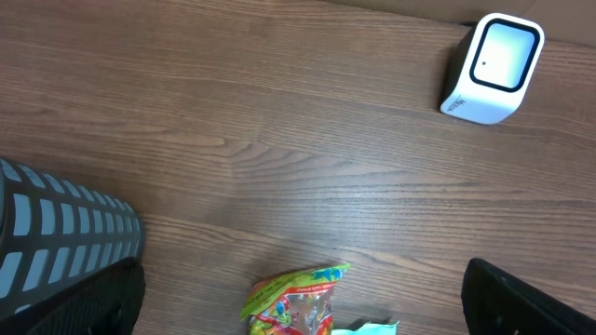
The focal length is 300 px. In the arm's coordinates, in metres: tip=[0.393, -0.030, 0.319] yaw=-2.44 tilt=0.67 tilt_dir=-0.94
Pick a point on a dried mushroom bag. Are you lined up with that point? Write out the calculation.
Dried mushroom bag: pixel (289, 303)
Where the gripper would land, going straight down: (284, 242)
Error right in the image: about 0.006 m
Error up in the image: about -0.070 m
Image right, in the arm's axes = (cos(yaw), sin(yaw)) = (cos(-2.44), sin(-2.44)) = (-0.764, -0.645)
Image up, in the arm's axes = (-sin(yaw), cos(yaw)) = (0.645, -0.764)
Move = error right * image right + error up * image up = 0.006 * (-0.764, -0.645) + (-0.070) * (0.645, -0.764) = (-0.050, 0.050) m
Goal = tip + move = (0.393, -0.030) + (-0.050, 0.050) = (0.343, 0.020) m
Distance to move = sqrt((-0.050)^2 + 0.050^2) = 0.071 m
Lined up (within 0.02 m)? 0.071 >= 0.02, so no
